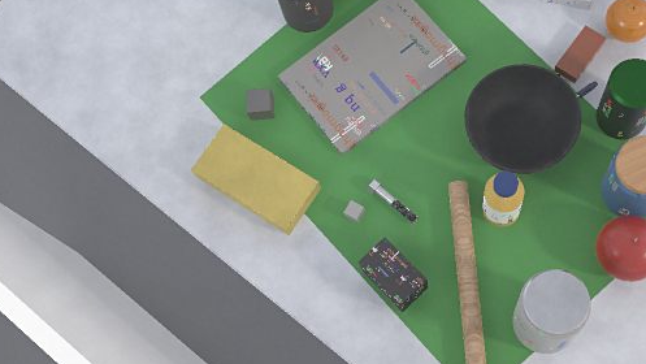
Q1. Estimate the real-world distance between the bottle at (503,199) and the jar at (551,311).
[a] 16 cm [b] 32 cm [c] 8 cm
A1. [a] 16 cm

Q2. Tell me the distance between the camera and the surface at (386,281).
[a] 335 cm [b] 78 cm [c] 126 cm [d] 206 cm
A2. [c] 126 cm

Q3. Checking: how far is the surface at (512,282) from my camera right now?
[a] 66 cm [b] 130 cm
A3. [b] 130 cm

